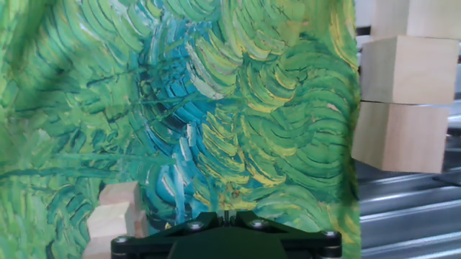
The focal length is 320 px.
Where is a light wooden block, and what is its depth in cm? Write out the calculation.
Position in the image: (111, 219)
Edge pixels: (87, 221), (135, 218)
Span in pixels = sqrt((135 - 87)^2 + (221 - 218)^2) = 48 px
Real span ≈ 4.1 cm
Depth = focal length * real span / span in pixels = 320 * 4.1 / 48 = 27.3 cm
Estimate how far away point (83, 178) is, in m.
0.319
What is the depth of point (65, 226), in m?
0.324
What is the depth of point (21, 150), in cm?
30.7
